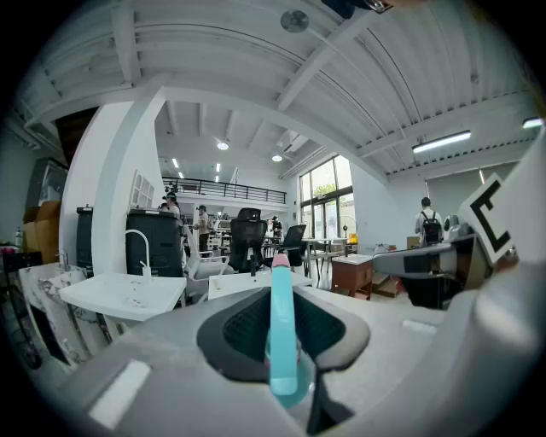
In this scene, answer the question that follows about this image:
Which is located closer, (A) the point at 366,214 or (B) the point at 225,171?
(A) the point at 366,214

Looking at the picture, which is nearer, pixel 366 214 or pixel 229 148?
pixel 366 214

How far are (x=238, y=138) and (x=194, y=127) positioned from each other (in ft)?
7.258

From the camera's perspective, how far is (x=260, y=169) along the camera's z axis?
680.6 cm

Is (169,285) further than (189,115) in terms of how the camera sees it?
No

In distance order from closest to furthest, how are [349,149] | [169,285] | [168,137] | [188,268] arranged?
[169,285] → [188,268] → [349,149] → [168,137]

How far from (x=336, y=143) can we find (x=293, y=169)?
4.598 metres

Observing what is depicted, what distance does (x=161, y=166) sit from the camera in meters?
5.137

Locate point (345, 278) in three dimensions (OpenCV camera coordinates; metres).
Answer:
(0.921, 0.767, 1.485)

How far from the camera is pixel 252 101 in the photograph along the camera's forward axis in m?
1.155

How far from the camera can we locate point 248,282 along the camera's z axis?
2.826 feet

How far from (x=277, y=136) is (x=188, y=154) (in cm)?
442.6

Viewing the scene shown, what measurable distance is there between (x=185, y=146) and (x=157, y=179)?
3.646m

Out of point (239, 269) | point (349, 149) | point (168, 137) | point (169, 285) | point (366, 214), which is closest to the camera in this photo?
point (169, 285)

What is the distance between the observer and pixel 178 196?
16.618 ft

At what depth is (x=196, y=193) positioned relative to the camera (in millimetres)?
5740

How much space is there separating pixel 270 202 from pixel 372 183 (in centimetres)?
467.2

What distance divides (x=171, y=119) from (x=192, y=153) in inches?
74.16

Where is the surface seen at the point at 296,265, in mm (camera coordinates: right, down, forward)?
(290, 613, 1662)

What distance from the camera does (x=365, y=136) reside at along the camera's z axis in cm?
177.2

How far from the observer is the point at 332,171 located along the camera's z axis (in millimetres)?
5151

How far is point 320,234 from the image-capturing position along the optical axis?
5666mm

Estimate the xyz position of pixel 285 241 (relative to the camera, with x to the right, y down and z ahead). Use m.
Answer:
(0.172, 0.354, 2.071)
